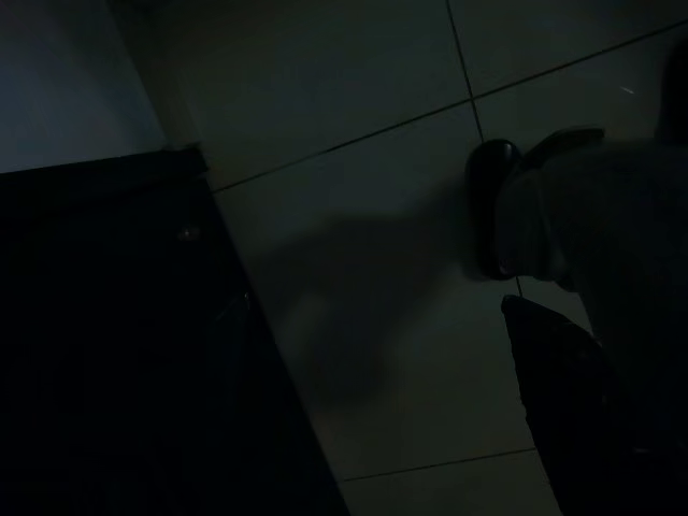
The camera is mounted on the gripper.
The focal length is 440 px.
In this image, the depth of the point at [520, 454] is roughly 684 millimeters.
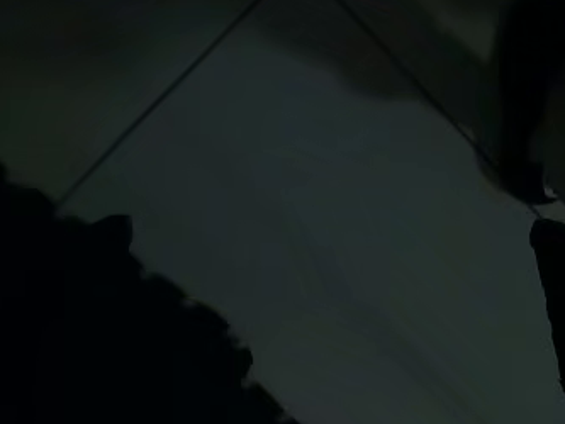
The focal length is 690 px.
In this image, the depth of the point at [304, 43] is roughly 586 millimeters.
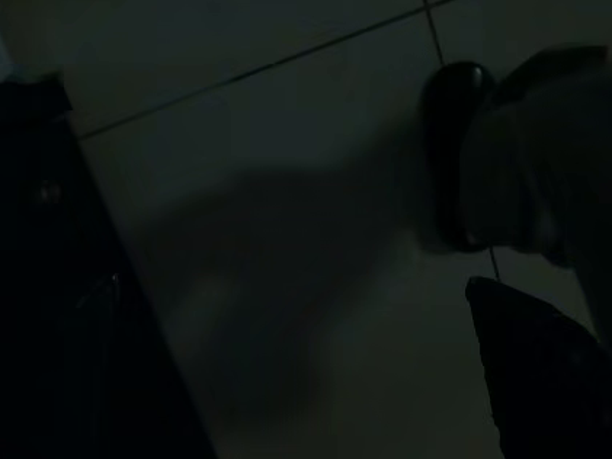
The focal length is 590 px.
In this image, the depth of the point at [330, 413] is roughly 688 millimeters.
